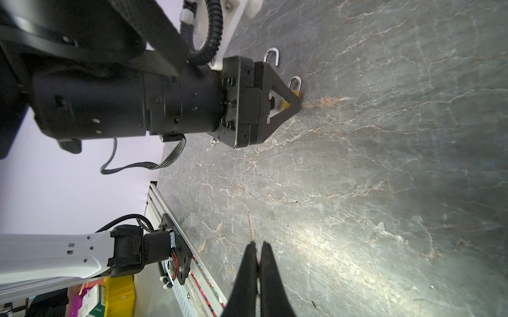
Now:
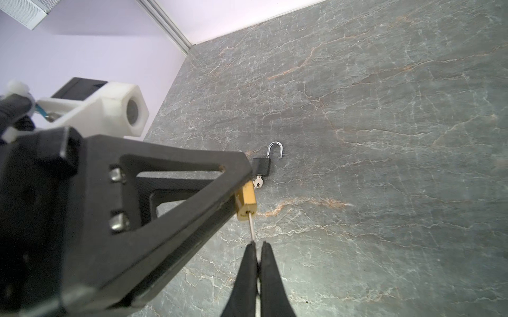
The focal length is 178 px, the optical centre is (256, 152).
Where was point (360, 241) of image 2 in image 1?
[354, 137]
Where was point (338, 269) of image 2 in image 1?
[327, 169]
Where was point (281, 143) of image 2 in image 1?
[278, 48]
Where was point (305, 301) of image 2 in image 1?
[296, 201]
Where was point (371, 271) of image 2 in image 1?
[362, 166]
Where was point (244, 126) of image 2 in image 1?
[245, 43]
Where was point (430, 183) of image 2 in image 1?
[466, 36]
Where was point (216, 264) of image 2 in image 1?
[229, 179]
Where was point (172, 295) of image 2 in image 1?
[204, 204]
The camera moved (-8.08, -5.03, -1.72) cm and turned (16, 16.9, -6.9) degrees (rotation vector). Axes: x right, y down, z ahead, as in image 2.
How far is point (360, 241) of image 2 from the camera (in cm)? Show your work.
Match in image 1: (354, 137)
Lens distortion: small, but non-square pixels can throw off triangulation
Estimated depth ≈ 20.5 cm
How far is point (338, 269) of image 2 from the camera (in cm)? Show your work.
Match in image 1: (327, 169)
Lens distortion: small, but non-square pixels can throw off triangulation
Estimated depth ≈ 20.4 cm
